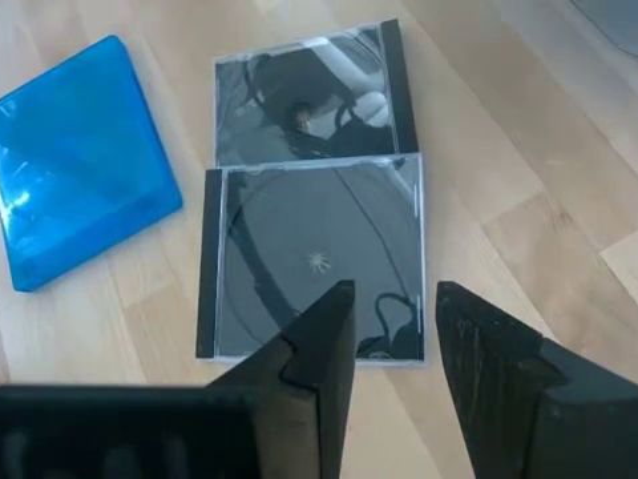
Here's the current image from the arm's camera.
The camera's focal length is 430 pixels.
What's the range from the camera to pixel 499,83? approximately 28.0 centimeters
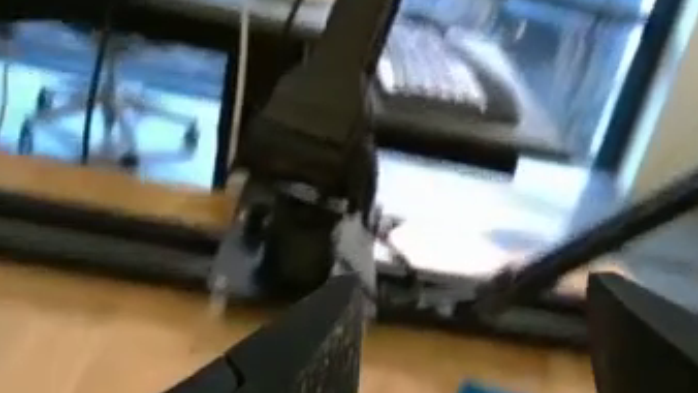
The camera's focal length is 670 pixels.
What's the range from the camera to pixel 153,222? approximately 56.7 centimeters
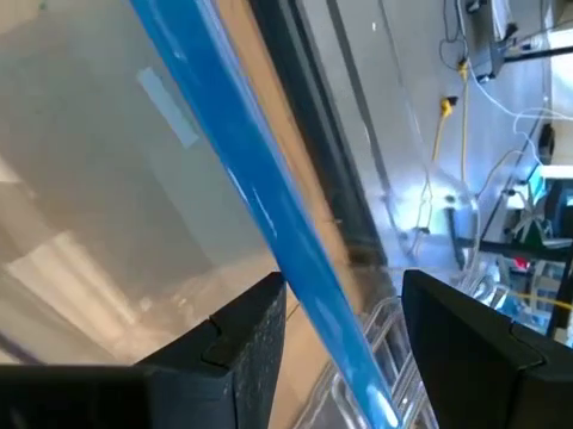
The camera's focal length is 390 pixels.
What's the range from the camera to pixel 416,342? approximately 9.2 centimeters
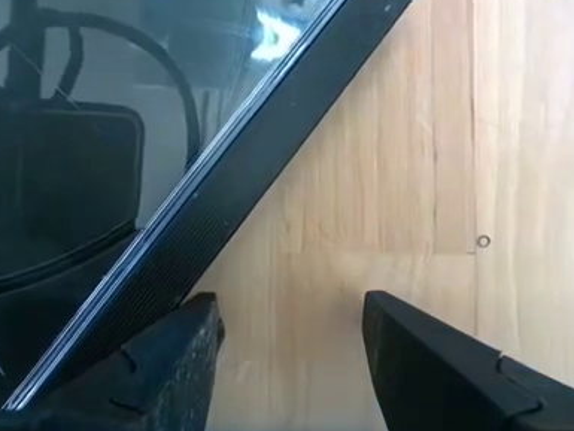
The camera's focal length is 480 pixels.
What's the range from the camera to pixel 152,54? approximately 10.2 centimeters
